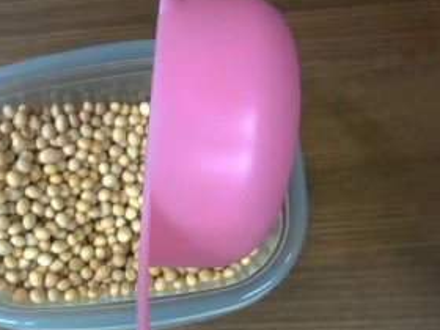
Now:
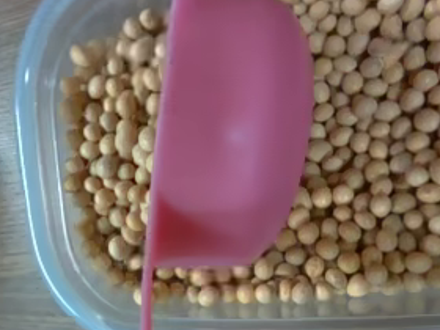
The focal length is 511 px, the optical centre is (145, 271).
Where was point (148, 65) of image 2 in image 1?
[26, 143]
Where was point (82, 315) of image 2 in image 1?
out of view
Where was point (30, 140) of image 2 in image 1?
out of view
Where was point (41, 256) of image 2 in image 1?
out of view
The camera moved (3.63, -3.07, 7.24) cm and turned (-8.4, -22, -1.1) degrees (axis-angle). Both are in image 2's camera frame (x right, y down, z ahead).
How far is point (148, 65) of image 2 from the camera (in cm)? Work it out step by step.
Match in image 1: (26, 143)
Lens distortion: small
Without the rotation = (26, 143) rotated by (8.4, 22, 1.1) degrees = (228, 61)
Disparity in x = 228 - 148 = 80 px
Pixels from centre = 228 - 145 = 83 px
Depth = (focal length * move right - pixels from centre * move ahead) / disparity = (511 * 3.63 - 83 * 7.24) / 80 = (1854.93 - 600.92) / 80 = 1254.01 / 80 = 15.7 cm
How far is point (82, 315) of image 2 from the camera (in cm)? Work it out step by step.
Match in image 1: out of view, so can't triangulate
Depth by eye: about 15.8 cm
